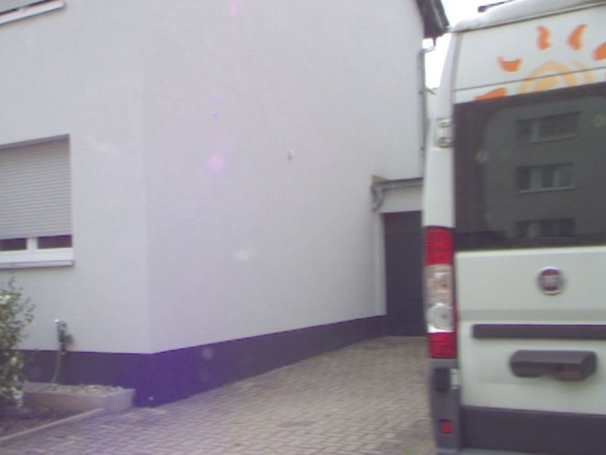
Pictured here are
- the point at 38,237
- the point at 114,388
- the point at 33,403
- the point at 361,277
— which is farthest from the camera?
the point at 361,277

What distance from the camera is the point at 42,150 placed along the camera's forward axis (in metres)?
8.69

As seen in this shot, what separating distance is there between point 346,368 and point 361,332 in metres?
2.50

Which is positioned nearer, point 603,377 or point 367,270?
point 603,377

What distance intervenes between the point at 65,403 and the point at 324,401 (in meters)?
2.58

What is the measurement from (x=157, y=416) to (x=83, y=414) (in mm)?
700

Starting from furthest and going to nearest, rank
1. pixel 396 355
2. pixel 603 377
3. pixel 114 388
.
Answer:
pixel 396 355 > pixel 114 388 > pixel 603 377

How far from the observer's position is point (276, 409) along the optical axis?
7.74 meters

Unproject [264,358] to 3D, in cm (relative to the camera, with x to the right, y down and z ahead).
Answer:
(-50, 155, 986)

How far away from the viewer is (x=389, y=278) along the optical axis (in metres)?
13.9

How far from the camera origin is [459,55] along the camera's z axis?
13.1ft

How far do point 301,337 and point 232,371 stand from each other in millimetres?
1929

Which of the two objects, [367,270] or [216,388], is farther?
[367,270]

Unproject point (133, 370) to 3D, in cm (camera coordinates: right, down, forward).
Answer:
(-169, 136, 779)

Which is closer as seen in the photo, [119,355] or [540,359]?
[540,359]

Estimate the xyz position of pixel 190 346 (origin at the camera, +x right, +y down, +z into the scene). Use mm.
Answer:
(-1209, 1219, 8436)

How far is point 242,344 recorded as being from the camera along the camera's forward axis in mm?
9436

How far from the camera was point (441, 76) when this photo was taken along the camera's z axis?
13.0 feet

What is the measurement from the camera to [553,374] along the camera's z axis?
3693 millimetres

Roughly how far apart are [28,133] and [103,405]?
304cm

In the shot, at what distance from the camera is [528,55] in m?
3.89

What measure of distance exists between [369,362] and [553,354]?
23.9ft

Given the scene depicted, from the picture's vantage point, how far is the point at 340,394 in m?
8.50
